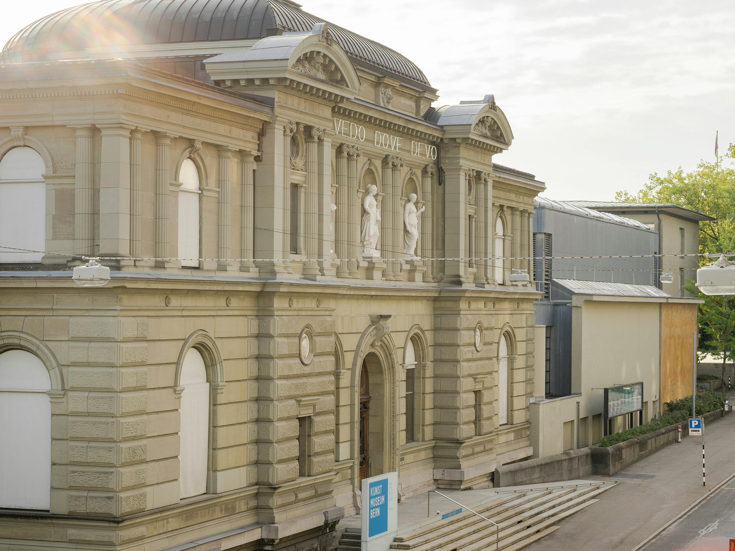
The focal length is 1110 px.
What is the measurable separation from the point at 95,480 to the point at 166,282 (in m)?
4.65

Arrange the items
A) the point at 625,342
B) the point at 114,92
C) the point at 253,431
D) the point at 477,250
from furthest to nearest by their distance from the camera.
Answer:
the point at 625,342
the point at 477,250
the point at 253,431
the point at 114,92

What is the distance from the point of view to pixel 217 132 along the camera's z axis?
27928 millimetres

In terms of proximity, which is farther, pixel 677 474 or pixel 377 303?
pixel 677 474

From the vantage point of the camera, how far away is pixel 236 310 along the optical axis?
1126 inches

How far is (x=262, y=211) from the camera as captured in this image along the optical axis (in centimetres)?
2985

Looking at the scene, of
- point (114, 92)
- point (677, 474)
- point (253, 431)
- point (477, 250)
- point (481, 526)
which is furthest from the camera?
point (677, 474)

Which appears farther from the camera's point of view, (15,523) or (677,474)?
(677,474)

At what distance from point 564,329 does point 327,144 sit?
1029 inches

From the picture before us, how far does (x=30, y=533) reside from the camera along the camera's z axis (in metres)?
24.2

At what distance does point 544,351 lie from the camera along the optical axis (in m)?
53.9

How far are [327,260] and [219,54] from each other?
668 centimetres

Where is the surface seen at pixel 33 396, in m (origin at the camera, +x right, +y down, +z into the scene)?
(-7.45, 2.70, 24.53)

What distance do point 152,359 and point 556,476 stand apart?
88.3ft

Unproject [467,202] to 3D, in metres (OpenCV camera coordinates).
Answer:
(3.76, -2.75, 41.82)

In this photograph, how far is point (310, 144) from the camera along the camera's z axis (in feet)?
105

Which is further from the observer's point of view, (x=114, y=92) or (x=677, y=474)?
(x=677, y=474)

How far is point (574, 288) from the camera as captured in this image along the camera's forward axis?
56.8 meters

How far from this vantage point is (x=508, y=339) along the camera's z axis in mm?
46453

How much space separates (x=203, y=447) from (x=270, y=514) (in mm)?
3082

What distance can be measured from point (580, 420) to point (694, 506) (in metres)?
10.8

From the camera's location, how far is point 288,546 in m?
30.1

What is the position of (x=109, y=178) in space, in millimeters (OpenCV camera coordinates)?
(-5698, -2148, 24321)
